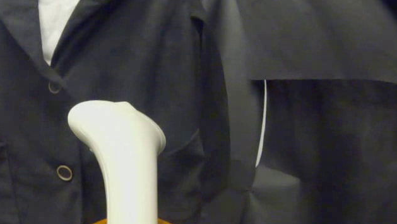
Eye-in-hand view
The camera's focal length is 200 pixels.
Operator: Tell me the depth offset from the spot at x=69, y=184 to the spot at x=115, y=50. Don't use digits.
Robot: Four centimetres
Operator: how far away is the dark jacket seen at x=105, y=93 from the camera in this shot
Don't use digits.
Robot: Twenty-two centimetres
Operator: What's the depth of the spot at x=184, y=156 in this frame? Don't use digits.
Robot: Twenty-four centimetres
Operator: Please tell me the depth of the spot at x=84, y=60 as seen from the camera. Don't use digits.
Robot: Twenty-one centimetres
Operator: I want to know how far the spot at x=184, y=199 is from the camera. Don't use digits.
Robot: Twenty-four centimetres
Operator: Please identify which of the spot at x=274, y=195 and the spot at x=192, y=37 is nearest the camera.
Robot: The spot at x=192, y=37
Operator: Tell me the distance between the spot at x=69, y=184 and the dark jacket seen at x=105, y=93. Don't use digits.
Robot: Thirteen centimetres
